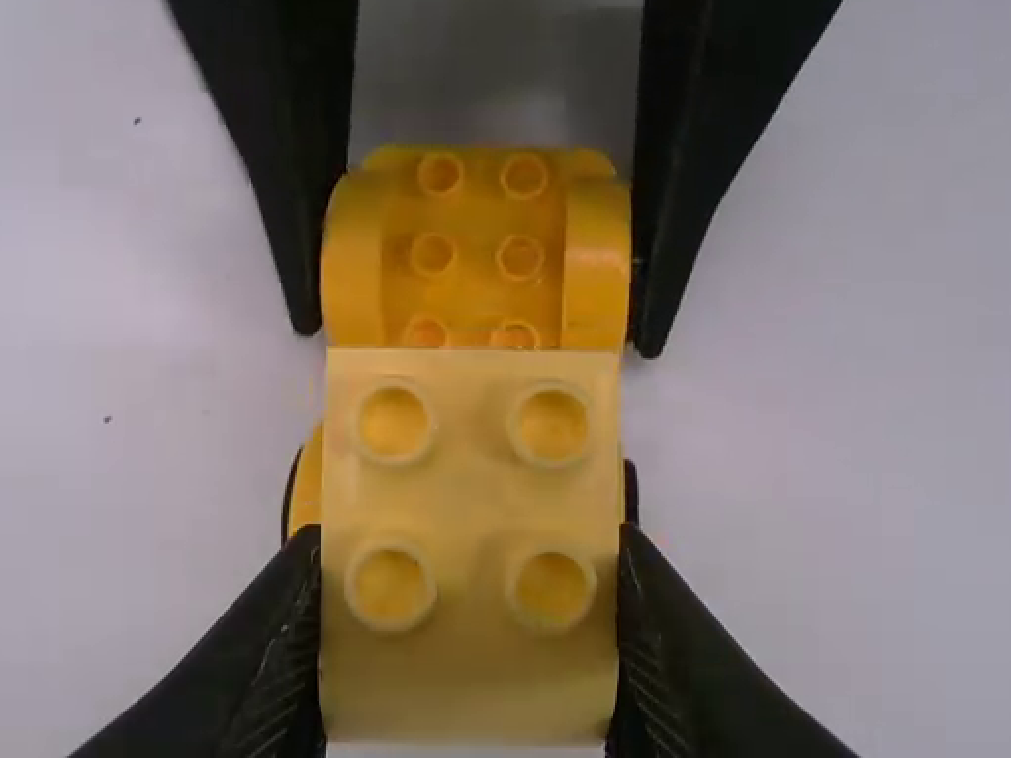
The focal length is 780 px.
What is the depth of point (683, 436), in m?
0.156
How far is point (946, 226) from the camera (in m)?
0.162
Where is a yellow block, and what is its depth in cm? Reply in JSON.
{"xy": [471, 462], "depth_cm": 8.3}
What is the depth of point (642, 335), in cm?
14.5
